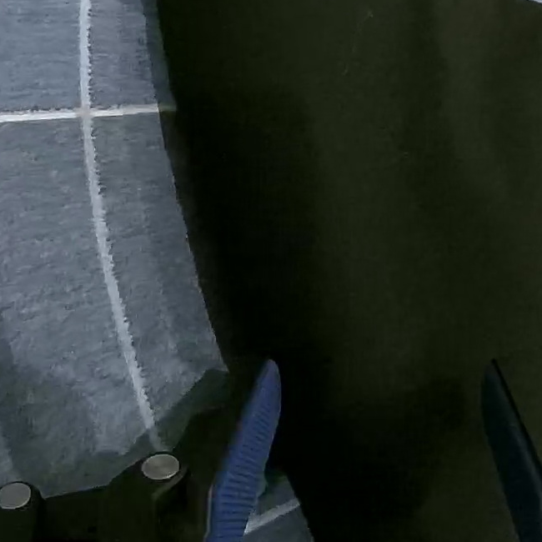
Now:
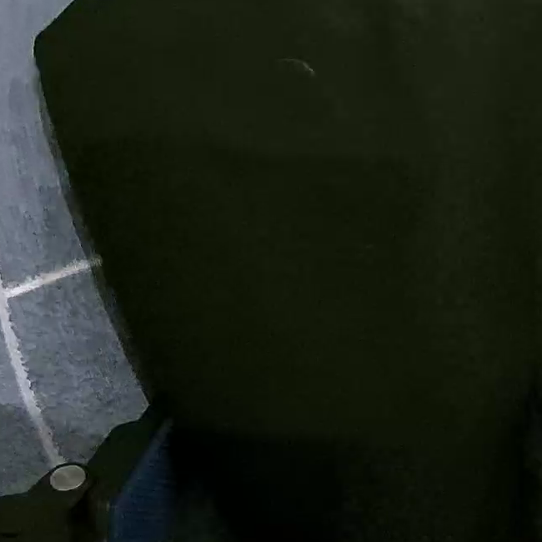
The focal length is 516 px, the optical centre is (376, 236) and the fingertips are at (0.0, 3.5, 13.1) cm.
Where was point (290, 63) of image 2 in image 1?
[356, 15]
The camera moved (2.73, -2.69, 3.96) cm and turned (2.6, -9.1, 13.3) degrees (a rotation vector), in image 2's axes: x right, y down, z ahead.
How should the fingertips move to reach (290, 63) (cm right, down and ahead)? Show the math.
Same point in image 1: (356, 15)
Lens distortion: large, but it has little effect on this depth
With the camera's turn undone = (356, 15) rotated by (-2.6, 9.1, -13.3) degrees = (390, 43)
Shift in x = 390 - 290 = 100 px
Pixels from centre = 390 - 376 = 14 px
Depth = (focal length × move right - pixels from centre × move ahead) / shift = (516 × 2.73 - 14 × 3.96) / 100 = (1408.68 - 55.44) / 100 = 1353.24 / 100 = 13.5 cm
Right of the camera ≈ -2.4 cm
Down from the camera ≈ -4.7 cm
Offset = (right, down, depth) - fingertips = (-2.4, -4.7, 13.5) - (0.0, 3.5, 13.1) = (-2.4, -8.2, 0.4) cm
Between the fingers? no
